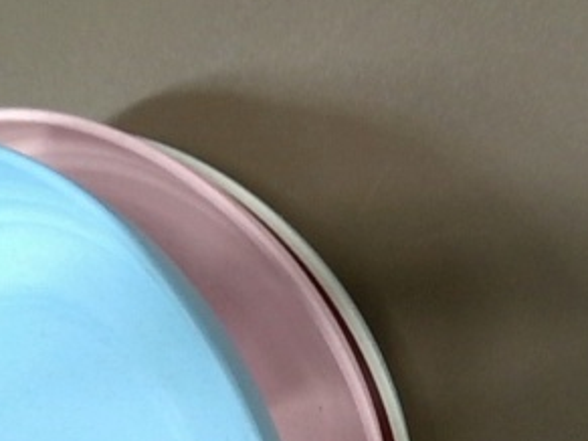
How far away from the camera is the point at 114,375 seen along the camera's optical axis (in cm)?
19.5

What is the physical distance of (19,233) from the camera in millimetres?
195

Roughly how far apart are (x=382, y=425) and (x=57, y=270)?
8.9 centimetres

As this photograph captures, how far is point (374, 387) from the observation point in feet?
0.647

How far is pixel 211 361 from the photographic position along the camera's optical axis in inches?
7.05

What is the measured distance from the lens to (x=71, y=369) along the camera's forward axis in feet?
0.660

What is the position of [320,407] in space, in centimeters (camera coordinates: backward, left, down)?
(-19.7, -0.7, 4.8)

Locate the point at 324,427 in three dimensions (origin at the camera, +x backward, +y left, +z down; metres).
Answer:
(-0.196, -0.008, 0.053)

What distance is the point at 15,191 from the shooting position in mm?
187

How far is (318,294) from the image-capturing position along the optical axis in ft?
0.646

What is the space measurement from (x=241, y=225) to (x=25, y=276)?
0.055 meters

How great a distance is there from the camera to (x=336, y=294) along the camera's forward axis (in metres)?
0.198

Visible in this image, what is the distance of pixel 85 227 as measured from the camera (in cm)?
18.5

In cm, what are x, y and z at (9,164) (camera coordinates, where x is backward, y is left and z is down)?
(-17.5, 6.1, -1.1)

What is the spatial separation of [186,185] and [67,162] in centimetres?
3.4

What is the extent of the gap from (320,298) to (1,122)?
104mm
